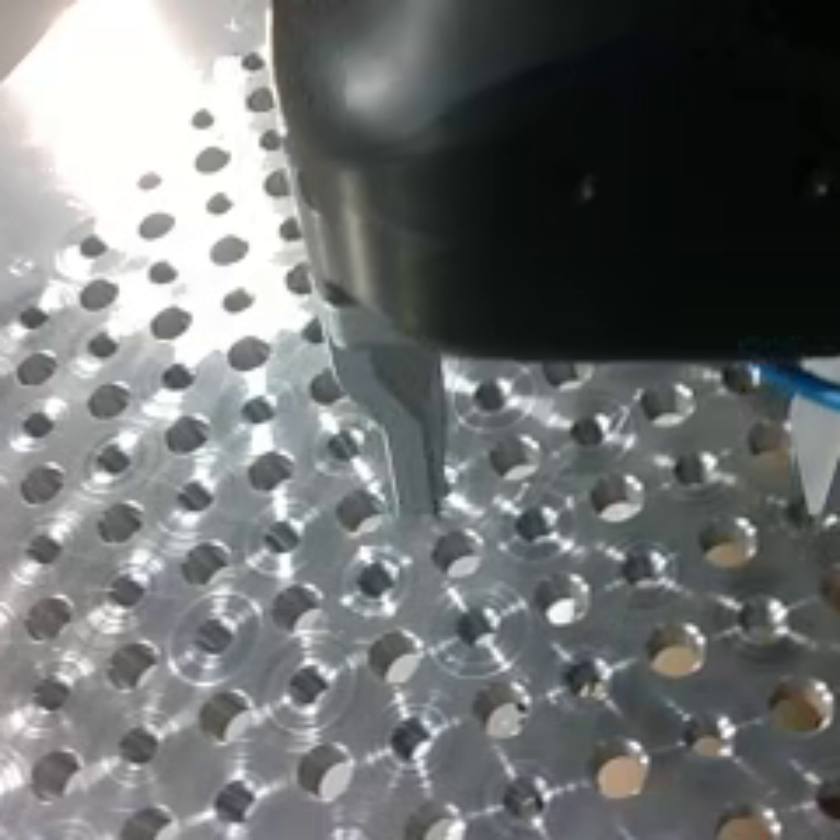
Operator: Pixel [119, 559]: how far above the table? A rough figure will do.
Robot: Roughly 0in
